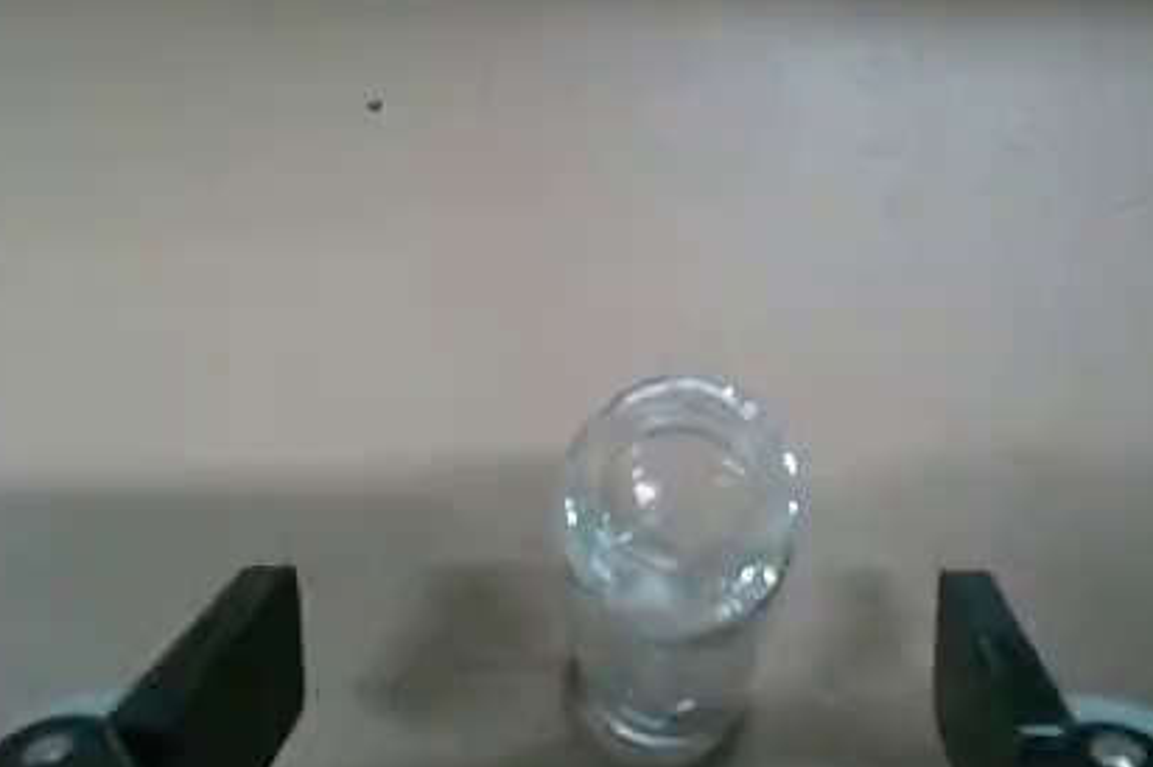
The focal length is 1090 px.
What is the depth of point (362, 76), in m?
0.230
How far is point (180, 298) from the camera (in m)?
0.198
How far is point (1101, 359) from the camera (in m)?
0.196
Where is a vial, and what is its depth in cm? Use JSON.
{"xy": [681, 496], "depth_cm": 14.0}
